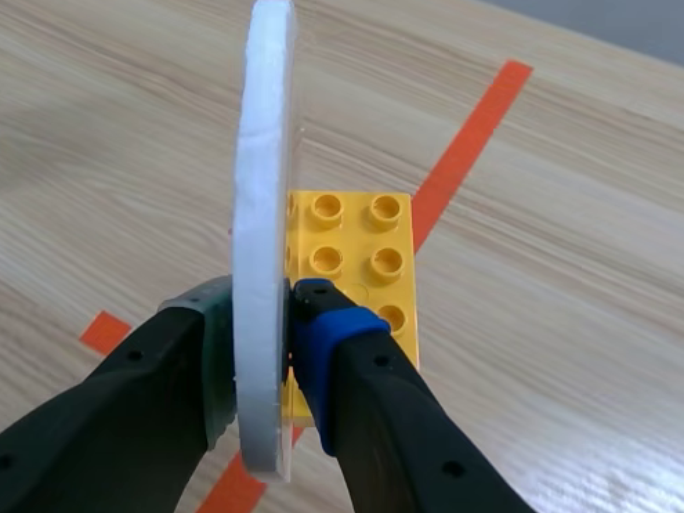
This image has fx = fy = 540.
Q: How much greater is the camera distance to the surface at column 521, row 443 than to the yellow studded brick @ column 359, row 271?
A: Approximately 0.095 m
Q: what is distance of the white round-topped leaf card @ column 261, row 228 to the camera
A: Approximately 0.084 m
Q: For my depth test, please say which of the surface at column 516, row 39 and the surface at column 358, row 320 is the farther object.
A: The surface at column 516, row 39
Q: What's the distance from my viewpoint to the surface at column 495, row 486?
A: Approximately 0.061 m
Q: Looking at this photo, what's the depth of the surface at column 633, row 38?
A: Approximately 0.546 m
Q: Depth reading at the surface at column 672, row 454?
A: Approximately 0.245 m
Q: distance from the white round-topped leaf card @ column 261, row 228 to the yellow studded brick @ column 359, row 271?
A: Approximately 0.068 m
